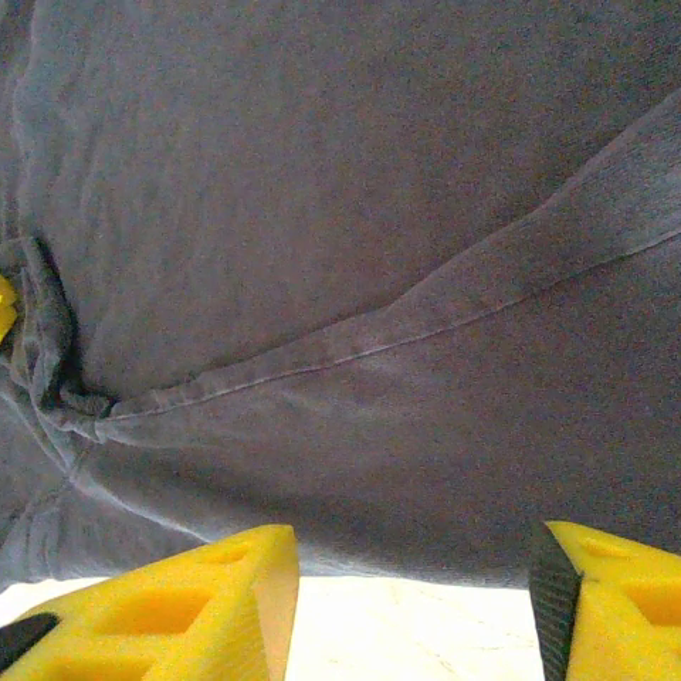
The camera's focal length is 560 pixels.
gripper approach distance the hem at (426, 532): 3.5in
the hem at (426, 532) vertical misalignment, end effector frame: 3.3in down
